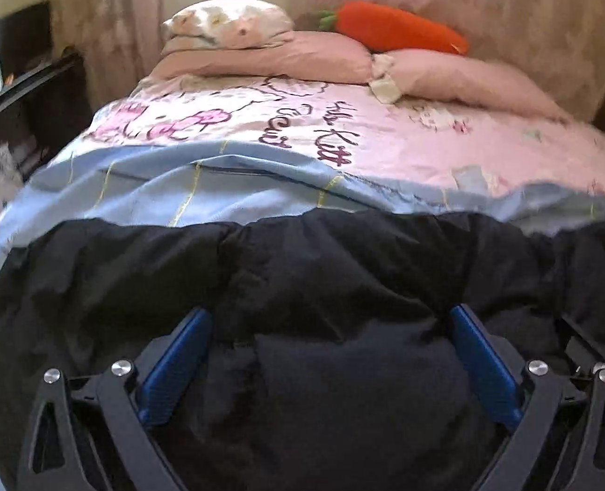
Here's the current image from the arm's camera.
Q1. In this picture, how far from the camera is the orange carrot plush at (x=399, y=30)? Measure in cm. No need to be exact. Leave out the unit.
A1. 69

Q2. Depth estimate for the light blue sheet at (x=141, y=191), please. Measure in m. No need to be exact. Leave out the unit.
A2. 0.31

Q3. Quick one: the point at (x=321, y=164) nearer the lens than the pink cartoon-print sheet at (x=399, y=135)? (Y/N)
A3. Y

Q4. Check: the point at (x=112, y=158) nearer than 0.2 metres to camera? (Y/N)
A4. N

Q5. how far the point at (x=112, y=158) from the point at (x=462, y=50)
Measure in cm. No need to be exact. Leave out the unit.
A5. 104

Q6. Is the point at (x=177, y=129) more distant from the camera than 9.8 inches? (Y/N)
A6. Y

